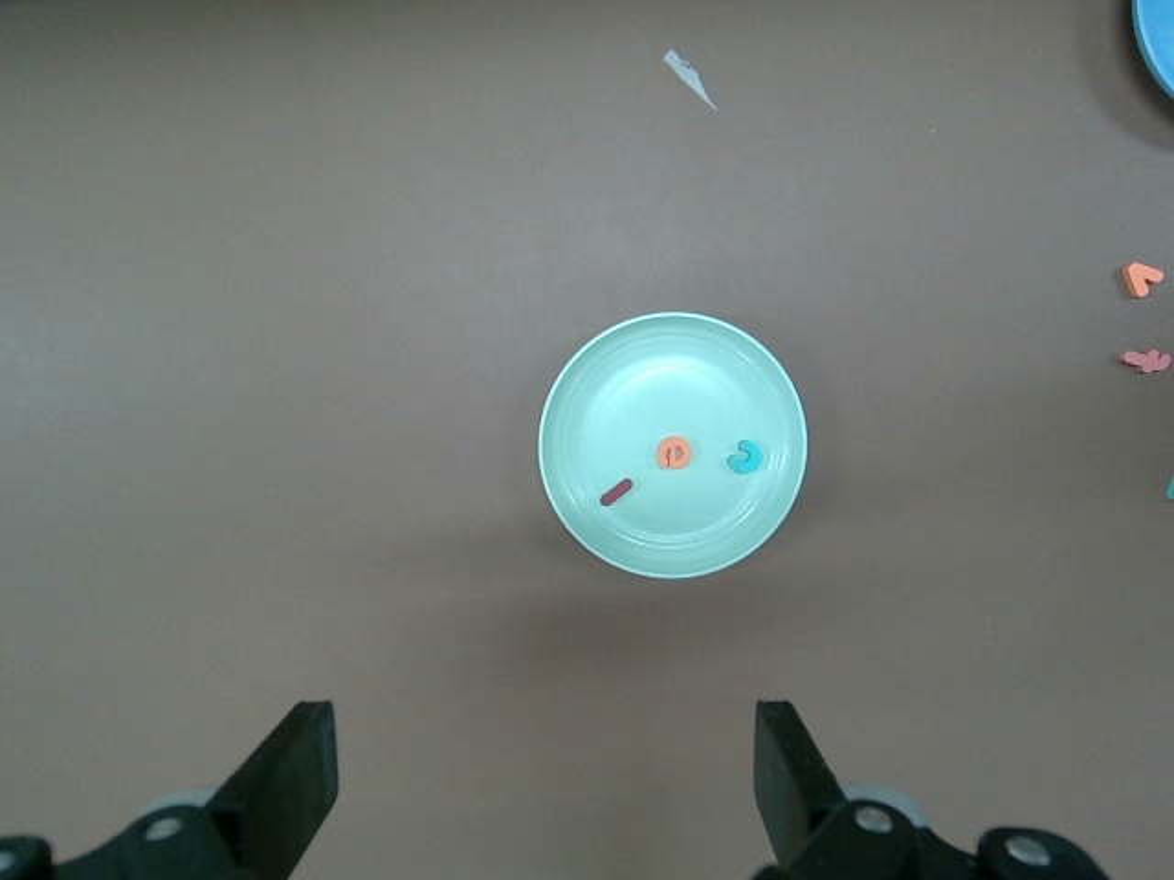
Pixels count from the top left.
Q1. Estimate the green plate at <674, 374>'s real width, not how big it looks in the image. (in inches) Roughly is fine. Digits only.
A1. 8

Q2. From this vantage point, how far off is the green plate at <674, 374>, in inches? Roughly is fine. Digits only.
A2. 21

